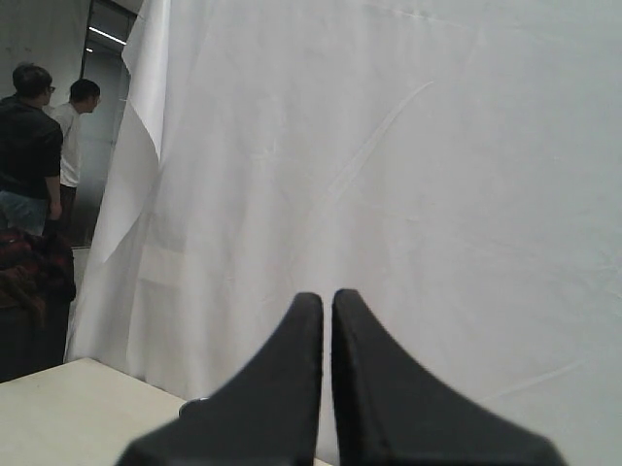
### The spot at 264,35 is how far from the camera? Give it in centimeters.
92.1 centimeters.

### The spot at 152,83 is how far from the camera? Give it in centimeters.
95.7 centimeters.

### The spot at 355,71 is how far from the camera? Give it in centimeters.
85.2 centimeters.

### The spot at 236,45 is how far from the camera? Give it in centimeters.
94.2 centimeters.

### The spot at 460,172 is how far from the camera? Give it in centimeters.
78.7 centimeters.

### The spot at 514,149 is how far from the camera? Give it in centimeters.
75.6 centimeters.

